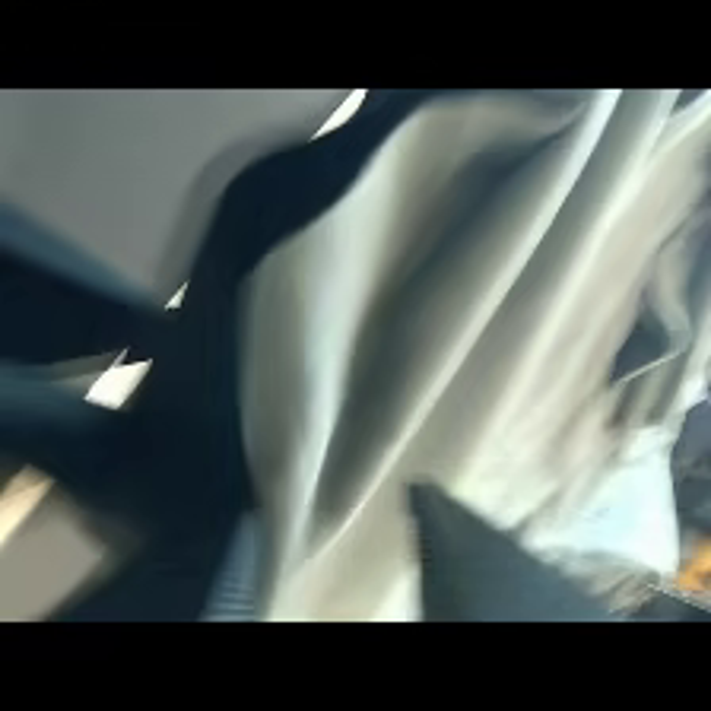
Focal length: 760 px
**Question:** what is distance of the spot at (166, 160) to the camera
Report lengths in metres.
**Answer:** 0.120 metres

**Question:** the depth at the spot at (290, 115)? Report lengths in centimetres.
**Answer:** 13.7 centimetres

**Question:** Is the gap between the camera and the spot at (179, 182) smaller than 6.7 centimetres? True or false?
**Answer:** False

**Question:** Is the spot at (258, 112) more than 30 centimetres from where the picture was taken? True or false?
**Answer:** False

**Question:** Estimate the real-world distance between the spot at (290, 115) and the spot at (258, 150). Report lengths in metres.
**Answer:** 0.009 metres

